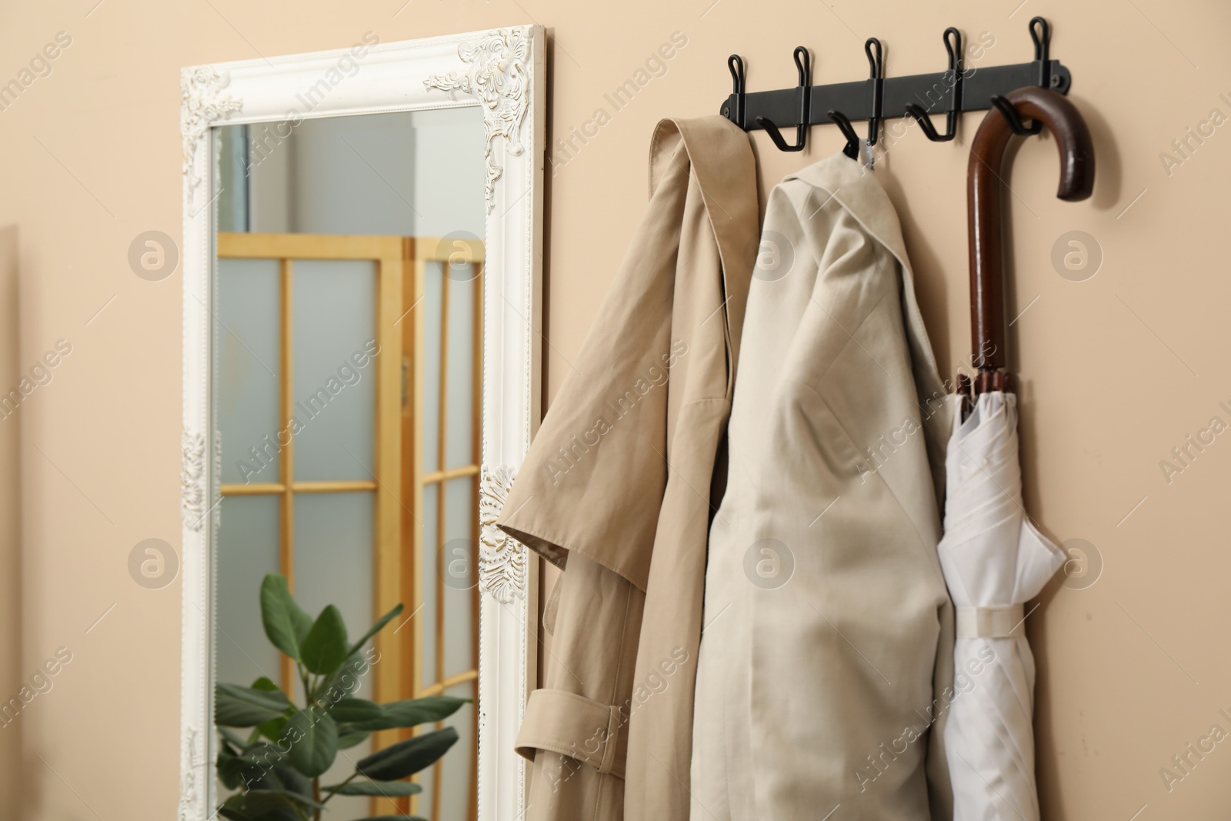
The wooden umbrella handle located at (991,211) has a width of 0.11 m.
Measured end to end, the wooden umbrella handle located at (991,211) is approximately 0.28 m.
In camera coordinates, the wooden umbrella handle located at (991,211) has a depth of 1.17 m.
Relative to the camera, the wall-mounted rack located at (889,91) sits at a depth of 1.23 m.
The length of the wall-mounted rack located at (889,91) is about 0.33 m.
